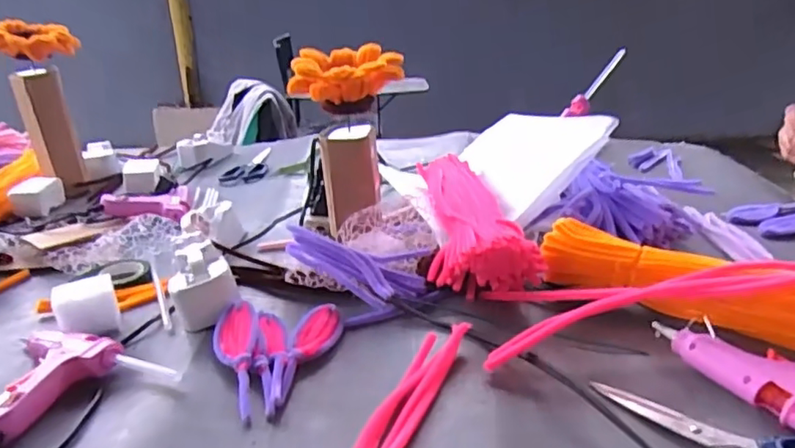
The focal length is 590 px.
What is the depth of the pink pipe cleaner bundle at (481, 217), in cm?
64.6
